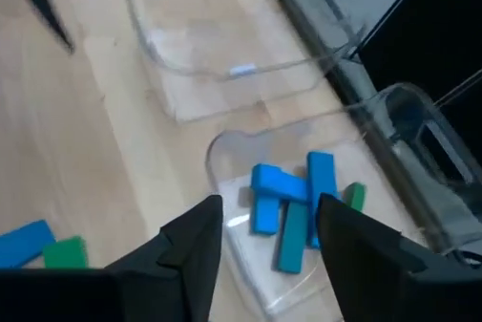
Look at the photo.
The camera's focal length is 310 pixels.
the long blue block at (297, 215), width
Best guess: 2.6 cm.
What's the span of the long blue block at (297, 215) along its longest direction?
Estimated 7.1 cm.
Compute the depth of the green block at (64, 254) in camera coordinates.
26.6 cm.
